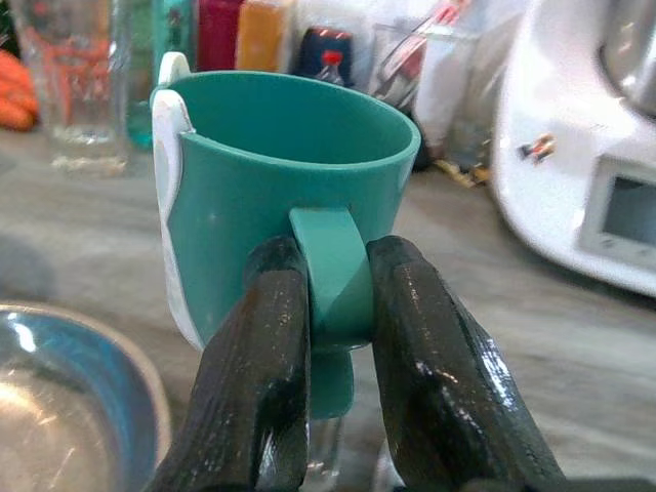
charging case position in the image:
not in view
